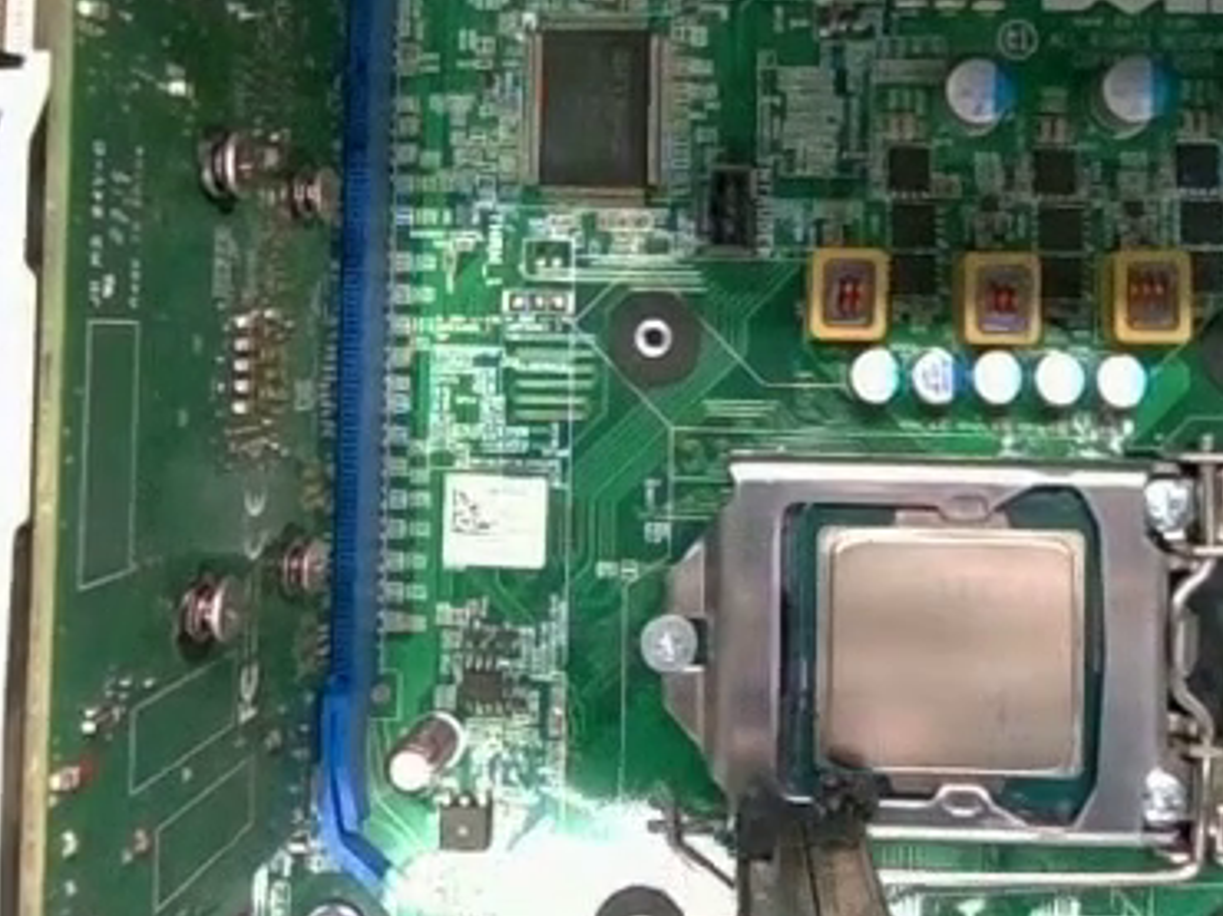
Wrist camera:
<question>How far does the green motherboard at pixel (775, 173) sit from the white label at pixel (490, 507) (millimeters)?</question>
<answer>56 mm</answer>
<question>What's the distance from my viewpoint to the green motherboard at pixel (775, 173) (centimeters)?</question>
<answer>16.7 cm</answer>
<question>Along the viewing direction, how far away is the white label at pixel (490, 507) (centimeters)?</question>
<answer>16.7 cm</answer>
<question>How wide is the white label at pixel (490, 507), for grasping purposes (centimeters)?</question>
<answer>1.3 cm</answer>
